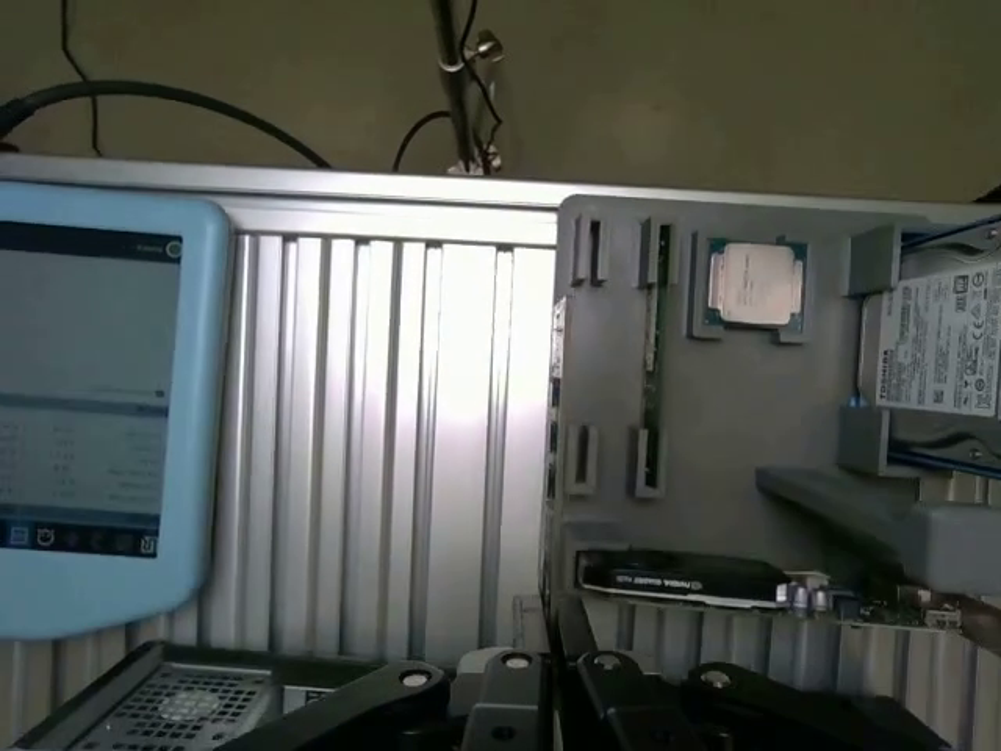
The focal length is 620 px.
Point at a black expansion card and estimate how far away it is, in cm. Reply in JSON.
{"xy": [688, 579], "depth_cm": 26.8}
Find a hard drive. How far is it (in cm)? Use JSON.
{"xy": [940, 337], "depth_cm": 27.2}
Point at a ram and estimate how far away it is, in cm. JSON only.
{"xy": [652, 337], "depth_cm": 32.8}
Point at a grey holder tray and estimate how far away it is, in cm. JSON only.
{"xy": [610, 423], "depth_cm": 33.7}
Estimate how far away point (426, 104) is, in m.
1.19
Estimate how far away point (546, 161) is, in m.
1.19
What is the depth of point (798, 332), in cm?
32.8
